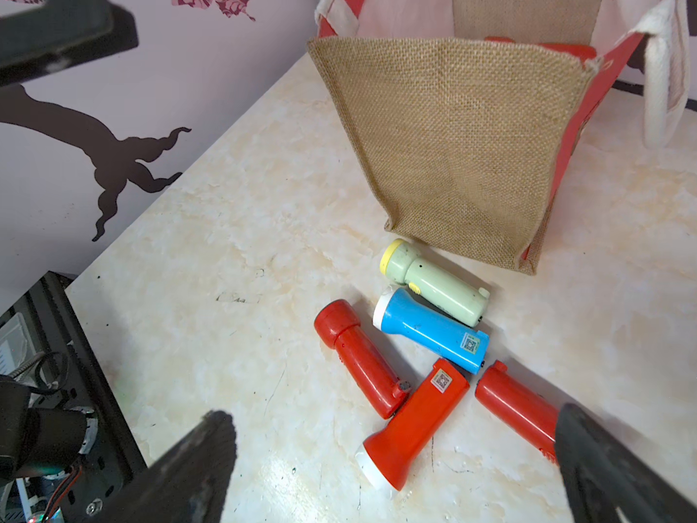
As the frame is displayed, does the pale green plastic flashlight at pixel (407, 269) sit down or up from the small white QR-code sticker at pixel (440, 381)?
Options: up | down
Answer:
up
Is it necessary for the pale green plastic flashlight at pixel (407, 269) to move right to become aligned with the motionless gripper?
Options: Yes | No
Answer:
No
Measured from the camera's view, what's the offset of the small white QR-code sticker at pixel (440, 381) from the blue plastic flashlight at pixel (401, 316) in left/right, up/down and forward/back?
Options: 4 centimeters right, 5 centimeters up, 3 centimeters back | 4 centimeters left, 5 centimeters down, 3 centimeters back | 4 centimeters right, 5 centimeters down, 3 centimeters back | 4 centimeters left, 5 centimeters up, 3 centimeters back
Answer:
4 centimeters right, 5 centimeters down, 3 centimeters back
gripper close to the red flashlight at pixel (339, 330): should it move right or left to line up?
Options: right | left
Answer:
left
